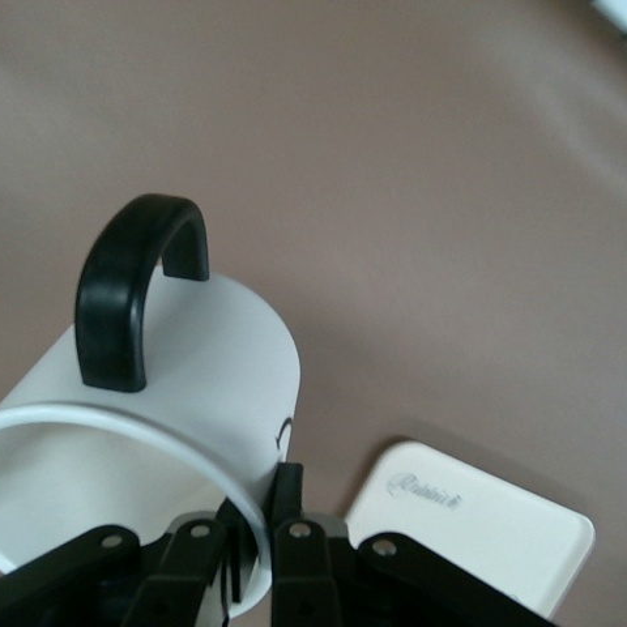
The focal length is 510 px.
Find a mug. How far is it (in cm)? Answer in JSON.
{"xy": [152, 417], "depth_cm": 12.5}
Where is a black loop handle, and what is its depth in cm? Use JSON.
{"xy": [157, 227], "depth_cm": 12.4}
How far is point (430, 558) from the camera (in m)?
0.107
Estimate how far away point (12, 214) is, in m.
0.372
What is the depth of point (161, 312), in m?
0.158
